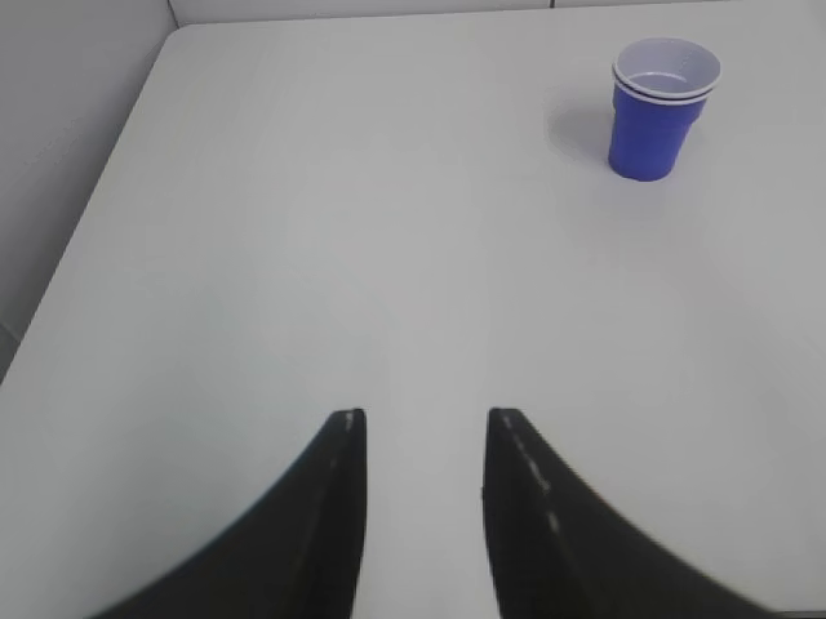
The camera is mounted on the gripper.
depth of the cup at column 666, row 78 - 48.3cm
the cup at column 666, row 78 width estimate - 6.0cm
